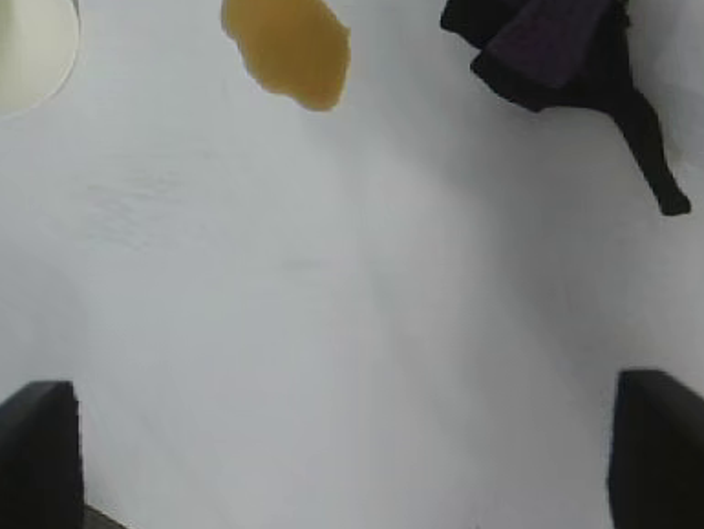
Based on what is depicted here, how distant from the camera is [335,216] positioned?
1.183 ft

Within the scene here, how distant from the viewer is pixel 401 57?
32.9 centimetres

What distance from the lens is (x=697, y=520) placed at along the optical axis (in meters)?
0.100

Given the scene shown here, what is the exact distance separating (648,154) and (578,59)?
3.3 centimetres

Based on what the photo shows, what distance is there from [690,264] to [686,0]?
0.076 metres

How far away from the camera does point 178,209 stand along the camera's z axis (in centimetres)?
41.7

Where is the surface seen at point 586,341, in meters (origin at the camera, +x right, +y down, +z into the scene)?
(0.075, 0.024, 0.305)

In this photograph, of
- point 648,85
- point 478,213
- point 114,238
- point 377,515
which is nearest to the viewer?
point 648,85

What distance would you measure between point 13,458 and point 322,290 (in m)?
0.273

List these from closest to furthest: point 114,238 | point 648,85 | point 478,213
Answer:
point 648,85 → point 478,213 → point 114,238

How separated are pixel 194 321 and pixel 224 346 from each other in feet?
0.067

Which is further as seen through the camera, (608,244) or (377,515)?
(377,515)

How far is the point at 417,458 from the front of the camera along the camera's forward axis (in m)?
0.356

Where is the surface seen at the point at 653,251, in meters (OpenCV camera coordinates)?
(0.091, -0.004, 0.286)

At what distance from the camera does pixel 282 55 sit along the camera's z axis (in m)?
0.362

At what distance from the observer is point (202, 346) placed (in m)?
0.422

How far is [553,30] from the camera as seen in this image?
0.847 feet

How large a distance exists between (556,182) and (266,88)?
13.0 centimetres

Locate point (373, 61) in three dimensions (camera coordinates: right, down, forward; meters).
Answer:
(0.008, -0.074, 0.337)

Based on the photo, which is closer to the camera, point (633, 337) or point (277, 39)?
point (633, 337)

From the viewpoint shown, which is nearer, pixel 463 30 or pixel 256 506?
pixel 463 30

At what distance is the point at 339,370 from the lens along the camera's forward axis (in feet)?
1.223

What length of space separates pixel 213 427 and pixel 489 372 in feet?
0.498
